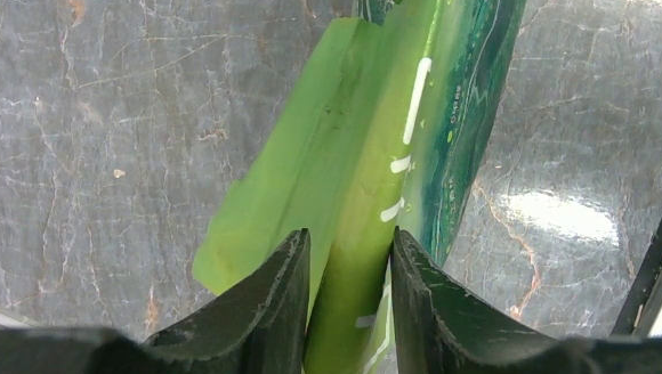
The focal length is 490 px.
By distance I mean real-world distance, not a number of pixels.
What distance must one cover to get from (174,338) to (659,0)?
0.334 meters

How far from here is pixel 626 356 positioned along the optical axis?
3.2 centimetres

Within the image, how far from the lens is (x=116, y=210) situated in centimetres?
39.4

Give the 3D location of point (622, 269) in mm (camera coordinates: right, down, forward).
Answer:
(192, 55, 314)

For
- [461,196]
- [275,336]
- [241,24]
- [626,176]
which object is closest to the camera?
[275,336]

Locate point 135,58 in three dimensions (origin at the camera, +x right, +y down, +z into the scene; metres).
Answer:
(-0.144, -0.095, 0.369)

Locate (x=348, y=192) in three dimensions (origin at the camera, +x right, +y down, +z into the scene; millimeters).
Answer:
(5, 1, 134)

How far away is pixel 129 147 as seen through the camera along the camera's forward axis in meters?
0.383

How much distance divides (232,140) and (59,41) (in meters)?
0.156

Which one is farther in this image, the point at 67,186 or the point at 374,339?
the point at 67,186

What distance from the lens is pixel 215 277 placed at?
0.207 m

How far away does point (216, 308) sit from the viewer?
0.296 ft

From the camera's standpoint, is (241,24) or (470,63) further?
(241,24)

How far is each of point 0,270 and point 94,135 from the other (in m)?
0.154

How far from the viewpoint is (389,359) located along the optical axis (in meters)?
0.363

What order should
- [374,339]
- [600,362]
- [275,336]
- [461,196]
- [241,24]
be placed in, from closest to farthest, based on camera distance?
[600,362] < [275,336] < [374,339] < [461,196] < [241,24]

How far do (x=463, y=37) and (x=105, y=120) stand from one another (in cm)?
30.1

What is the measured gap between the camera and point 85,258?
408mm

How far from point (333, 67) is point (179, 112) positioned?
207 mm

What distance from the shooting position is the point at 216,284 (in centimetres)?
20.7

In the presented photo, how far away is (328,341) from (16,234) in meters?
0.387

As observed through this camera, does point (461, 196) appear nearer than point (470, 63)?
No

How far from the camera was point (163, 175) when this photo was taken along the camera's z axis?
0.380 meters
